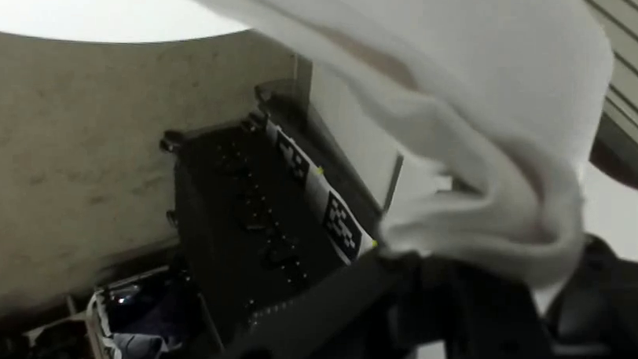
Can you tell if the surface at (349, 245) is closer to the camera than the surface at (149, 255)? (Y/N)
Y
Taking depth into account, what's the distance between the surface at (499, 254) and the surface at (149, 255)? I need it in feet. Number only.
8.1
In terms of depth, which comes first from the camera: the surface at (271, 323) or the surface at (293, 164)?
surface at (271, 323)
